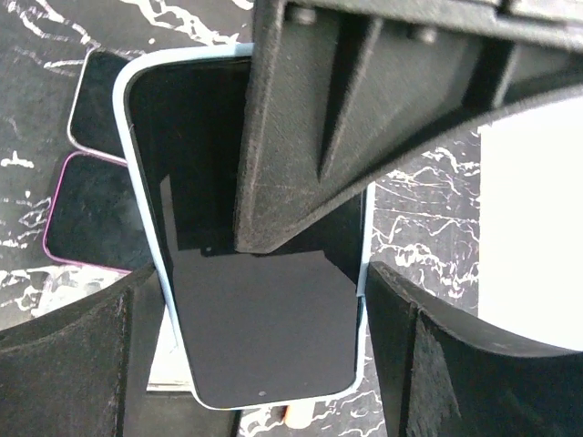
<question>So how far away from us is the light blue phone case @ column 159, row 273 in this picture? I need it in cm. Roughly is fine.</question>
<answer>13 cm</answer>
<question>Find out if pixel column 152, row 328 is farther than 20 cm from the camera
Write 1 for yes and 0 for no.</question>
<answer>0</answer>
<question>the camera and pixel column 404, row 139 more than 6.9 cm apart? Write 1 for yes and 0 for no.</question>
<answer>1</answer>
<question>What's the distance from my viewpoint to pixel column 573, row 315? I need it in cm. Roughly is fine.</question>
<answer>50 cm</answer>
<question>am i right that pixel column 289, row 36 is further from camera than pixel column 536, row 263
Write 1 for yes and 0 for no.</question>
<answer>0</answer>
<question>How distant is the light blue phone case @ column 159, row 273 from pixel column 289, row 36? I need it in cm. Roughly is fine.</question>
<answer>9 cm</answer>
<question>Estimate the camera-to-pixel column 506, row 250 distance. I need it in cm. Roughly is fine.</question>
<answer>57 cm</answer>
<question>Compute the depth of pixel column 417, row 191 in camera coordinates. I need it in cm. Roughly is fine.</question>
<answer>49 cm</answer>
